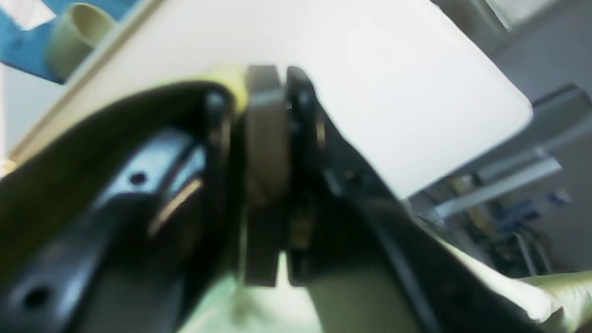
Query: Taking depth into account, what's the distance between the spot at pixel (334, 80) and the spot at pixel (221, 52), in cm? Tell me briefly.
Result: My estimate is 14.3 cm.
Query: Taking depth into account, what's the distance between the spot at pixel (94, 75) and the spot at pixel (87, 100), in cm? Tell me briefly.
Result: My estimate is 3.0 cm.
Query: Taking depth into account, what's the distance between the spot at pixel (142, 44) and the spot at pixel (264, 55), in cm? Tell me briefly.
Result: My estimate is 12.2 cm.
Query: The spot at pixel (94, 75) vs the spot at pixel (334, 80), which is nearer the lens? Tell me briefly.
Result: That would be the spot at pixel (94, 75).
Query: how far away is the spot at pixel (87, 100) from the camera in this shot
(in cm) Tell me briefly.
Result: 51.1 cm.
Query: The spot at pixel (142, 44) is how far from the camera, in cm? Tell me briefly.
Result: It's roughly 46.8 cm from the lens.
